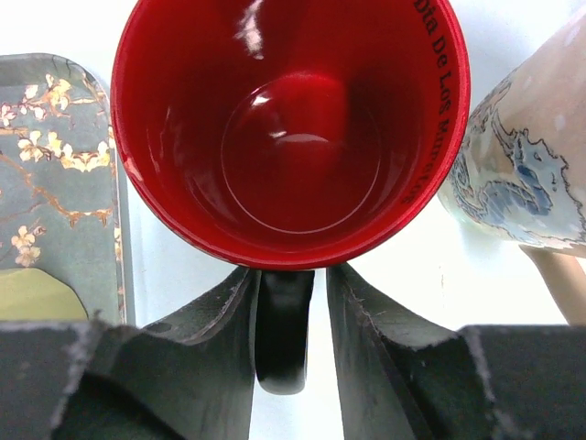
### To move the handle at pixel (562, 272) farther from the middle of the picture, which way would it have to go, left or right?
right

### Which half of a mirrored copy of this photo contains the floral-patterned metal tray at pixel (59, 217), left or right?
right

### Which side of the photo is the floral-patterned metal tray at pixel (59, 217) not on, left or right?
right

